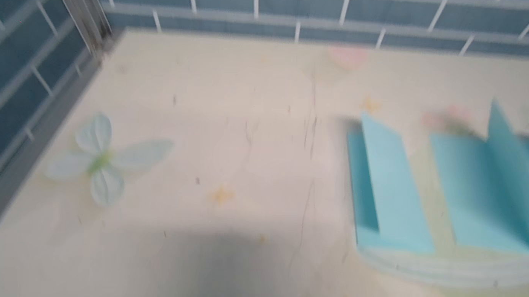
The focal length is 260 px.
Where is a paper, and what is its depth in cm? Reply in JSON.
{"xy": [391, 223], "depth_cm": 21.8}
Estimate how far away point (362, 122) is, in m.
0.279
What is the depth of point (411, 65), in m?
0.342
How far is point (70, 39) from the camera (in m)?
0.362
